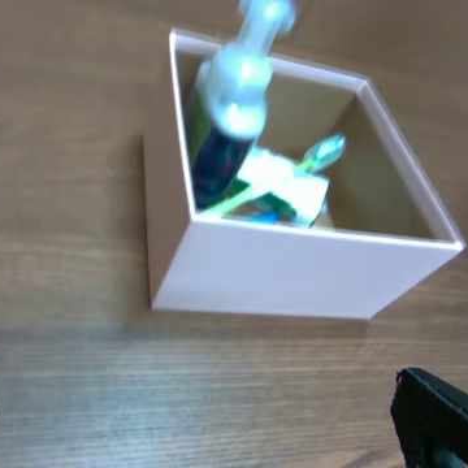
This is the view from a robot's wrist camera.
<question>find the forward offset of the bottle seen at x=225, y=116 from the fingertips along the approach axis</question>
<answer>That'd be 8.6 in.</answer>
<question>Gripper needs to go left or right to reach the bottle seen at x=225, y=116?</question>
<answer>Right!</answer>
